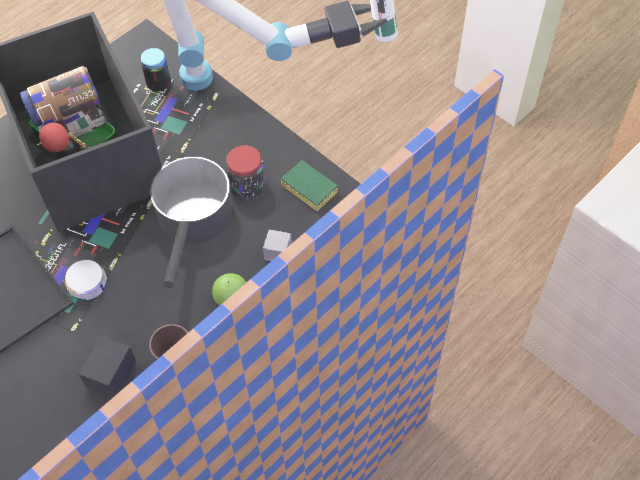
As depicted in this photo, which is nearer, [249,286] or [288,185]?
[249,286]

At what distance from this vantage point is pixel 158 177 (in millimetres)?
2053

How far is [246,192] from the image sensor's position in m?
2.09

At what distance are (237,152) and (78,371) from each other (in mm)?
576

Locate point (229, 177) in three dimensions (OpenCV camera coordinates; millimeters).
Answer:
(-200, -138, 2072)

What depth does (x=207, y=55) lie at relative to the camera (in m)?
3.62

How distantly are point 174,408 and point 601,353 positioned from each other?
5.277 ft

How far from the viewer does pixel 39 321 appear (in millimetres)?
1951

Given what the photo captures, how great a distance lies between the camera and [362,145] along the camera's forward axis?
337.5 centimetres

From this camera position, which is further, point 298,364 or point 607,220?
point 607,220

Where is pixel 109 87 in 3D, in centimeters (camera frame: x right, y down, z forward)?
(-51.6, -37.4, 229.9)

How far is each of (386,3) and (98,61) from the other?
0.70m

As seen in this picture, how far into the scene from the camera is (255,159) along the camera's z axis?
2.05m

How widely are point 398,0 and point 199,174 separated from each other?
6.321ft

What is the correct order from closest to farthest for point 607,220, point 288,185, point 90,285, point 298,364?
1. point 298,364
2. point 90,285
3. point 288,185
4. point 607,220

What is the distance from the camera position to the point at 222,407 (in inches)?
59.53

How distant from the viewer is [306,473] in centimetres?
216.4
